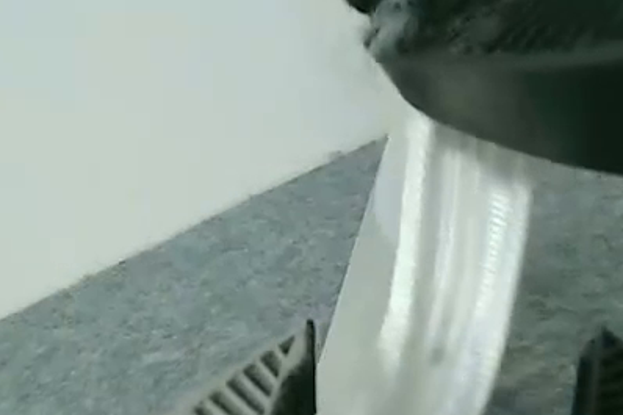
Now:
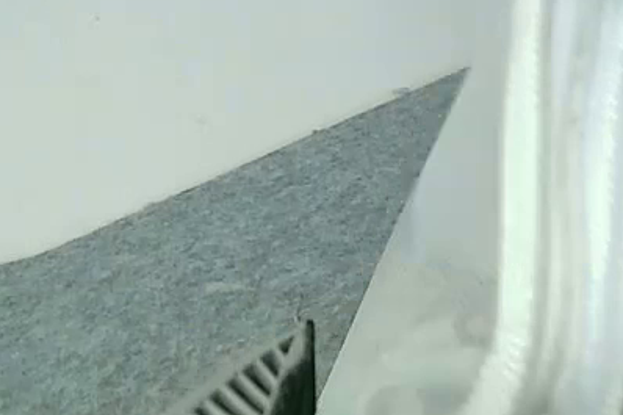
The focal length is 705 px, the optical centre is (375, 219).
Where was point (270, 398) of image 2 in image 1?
on the gripper
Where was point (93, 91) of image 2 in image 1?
[24, 167]
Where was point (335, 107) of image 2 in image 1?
[270, 172]
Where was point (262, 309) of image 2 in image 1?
[200, 377]
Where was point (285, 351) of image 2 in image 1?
on the gripper
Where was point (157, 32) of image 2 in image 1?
[88, 106]
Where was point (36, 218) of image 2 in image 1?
out of view
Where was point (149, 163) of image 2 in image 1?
[83, 236]
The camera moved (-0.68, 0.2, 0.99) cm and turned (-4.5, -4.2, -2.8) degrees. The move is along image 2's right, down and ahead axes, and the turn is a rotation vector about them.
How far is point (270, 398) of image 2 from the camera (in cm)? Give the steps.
Same point in image 1: it moves with the camera, so can't triangulate
Depth ~ 10.6 cm
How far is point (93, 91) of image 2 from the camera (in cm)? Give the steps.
Same point in image 1: (24, 167)
Lens distortion: small
Without the rotation = (24, 167) rotated by (4.5, 4.2, 2.8) degrees = (87, 98)
Disparity in y = 98 - 91 = 7 px, too small to triangulate
Depth ~ 42.1 cm
